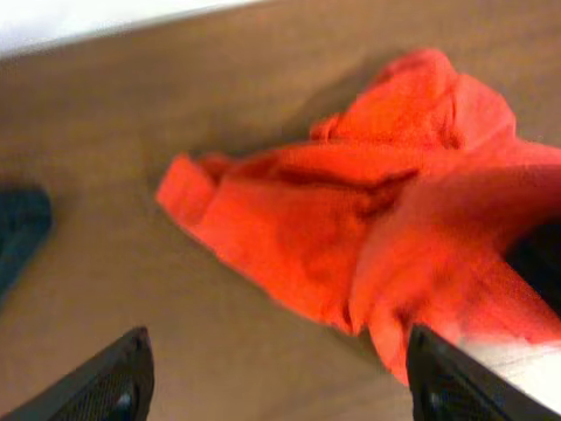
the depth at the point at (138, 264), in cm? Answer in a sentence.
The depth of the point at (138, 264) is 33.0 centimetres.
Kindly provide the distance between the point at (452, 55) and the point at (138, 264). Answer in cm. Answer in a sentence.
The direct distance between the point at (452, 55) and the point at (138, 264) works out to 35.8 centimetres.
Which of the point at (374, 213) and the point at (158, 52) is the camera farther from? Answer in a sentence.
Between the point at (374, 213) and the point at (158, 52), the greater distance from the camera belongs to the point at (158, 52).
